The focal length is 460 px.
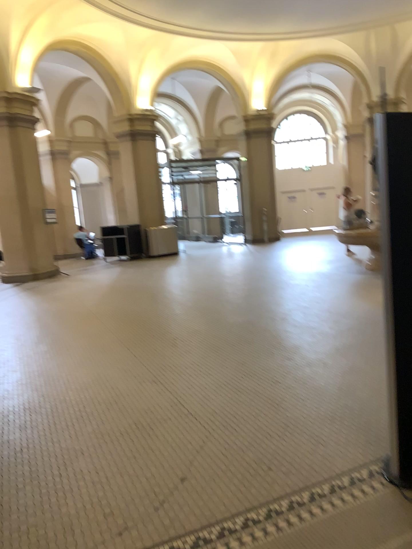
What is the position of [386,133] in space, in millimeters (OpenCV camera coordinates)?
(821, -640, 2092)

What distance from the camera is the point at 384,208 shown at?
2.12 meters

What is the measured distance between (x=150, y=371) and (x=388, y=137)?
2986mm

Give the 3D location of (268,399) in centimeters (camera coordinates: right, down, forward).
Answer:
(46, 95, 346)

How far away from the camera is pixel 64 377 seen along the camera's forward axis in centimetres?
427

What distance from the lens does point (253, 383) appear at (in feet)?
12.4

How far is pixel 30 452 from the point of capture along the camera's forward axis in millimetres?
2939

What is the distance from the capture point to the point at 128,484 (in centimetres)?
250

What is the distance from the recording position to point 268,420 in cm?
312

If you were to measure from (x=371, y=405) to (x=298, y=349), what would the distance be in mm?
1343

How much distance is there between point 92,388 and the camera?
13.0ft

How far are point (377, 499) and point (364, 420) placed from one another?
0.83 metres

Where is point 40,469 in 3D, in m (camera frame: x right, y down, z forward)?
(-0.99, 1.17, 2.72)

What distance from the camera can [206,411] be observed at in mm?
3324

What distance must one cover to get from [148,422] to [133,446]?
32cm

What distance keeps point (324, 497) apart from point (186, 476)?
741mm

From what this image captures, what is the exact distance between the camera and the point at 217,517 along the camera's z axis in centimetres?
218
